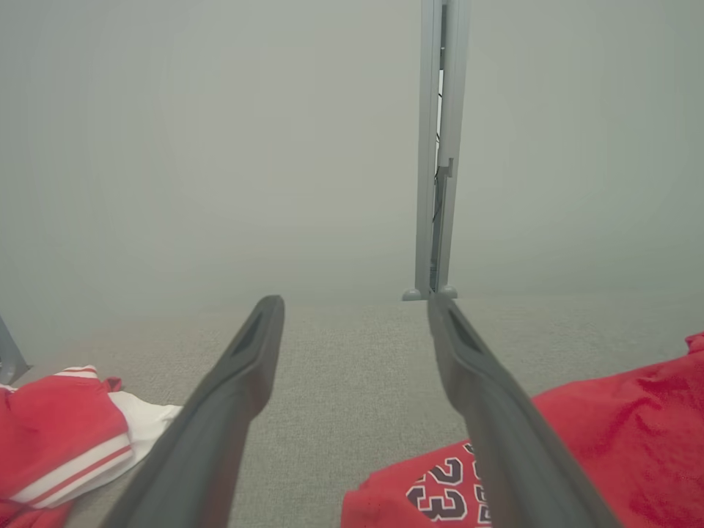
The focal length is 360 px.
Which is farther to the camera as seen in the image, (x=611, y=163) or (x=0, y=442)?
(x=611, y=163)

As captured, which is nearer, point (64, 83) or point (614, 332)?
point (614, 332)

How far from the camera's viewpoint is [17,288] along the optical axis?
767mm

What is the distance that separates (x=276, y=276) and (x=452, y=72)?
1.623ft

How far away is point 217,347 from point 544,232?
2.071 ft

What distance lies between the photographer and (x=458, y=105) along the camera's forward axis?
618 millimetres

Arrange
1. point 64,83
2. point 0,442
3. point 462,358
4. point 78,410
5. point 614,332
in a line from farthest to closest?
point 64,83, point 614,332, point 78,410, point 0,442, point 462,358

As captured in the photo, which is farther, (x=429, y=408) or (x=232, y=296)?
(x=232, y=296)

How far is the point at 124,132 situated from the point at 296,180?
31.1 cm

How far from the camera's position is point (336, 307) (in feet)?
1.493

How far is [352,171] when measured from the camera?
2.159 ft

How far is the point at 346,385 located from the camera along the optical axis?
0.305 metres

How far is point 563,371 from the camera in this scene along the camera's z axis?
30.4 cm

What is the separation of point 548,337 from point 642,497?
7.47 inches

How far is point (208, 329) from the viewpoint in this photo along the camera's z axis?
0.424m

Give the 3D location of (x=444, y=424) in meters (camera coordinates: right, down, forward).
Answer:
(0.068, 0.120, 0.259)

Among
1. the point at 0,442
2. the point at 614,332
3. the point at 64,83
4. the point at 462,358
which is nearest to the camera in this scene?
the point at 462,358

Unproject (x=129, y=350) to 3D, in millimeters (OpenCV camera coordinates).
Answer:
(-247, 96, 395)

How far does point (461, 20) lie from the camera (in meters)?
0.573

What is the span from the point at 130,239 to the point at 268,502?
665mm

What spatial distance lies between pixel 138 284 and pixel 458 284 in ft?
2.209

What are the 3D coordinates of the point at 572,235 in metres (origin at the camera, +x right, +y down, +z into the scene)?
(0.439, -0.058, 0.699)

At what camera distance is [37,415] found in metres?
0.237
